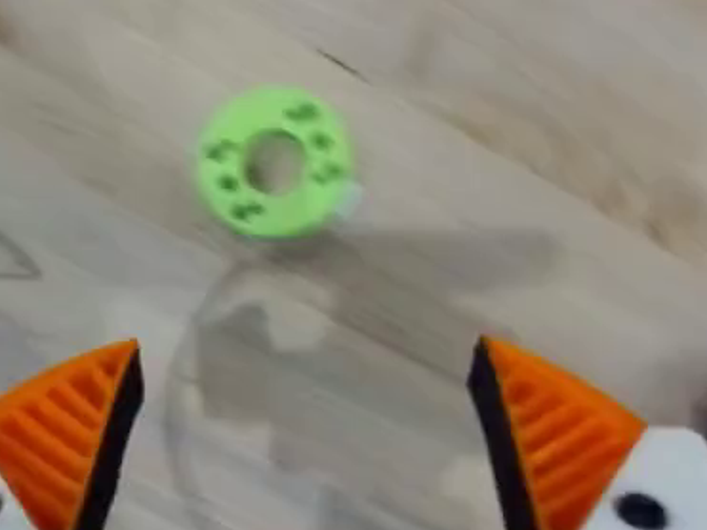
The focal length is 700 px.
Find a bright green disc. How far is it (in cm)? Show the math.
Pixel: (271, 111)
Edges: (199, 163), (351, 163)
Span in the image = 351 − 199 = 152 px
Actual span ≈ 8.8 cm
Distance from the camera = focal length × actual span / span in the image = 700 × 8.8 / 152 = 40.5 cm
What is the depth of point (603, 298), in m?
0.429
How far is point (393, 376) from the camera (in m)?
0.432
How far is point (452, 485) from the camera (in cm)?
43.8
